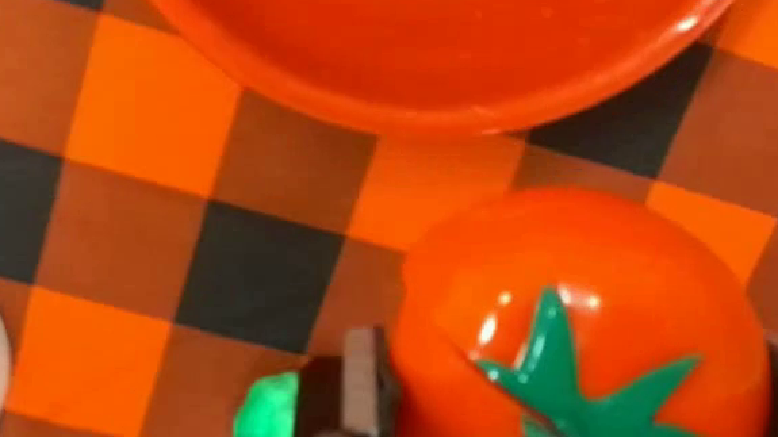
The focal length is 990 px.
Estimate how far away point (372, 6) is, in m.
0.256
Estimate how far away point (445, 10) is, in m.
0.259
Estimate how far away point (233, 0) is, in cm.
23.1
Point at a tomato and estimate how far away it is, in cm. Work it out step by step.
Pixel: (581, 357)
Endpoints: (398, 376), (769, 376)
Size in pixels = 769 − 398 = 371 px
Real size ≈ 5.6 cm
Distance from the camera = focal length × real size ÷ size in pixels = 990 × 5.6 ÷ 371 = 14.9 cm
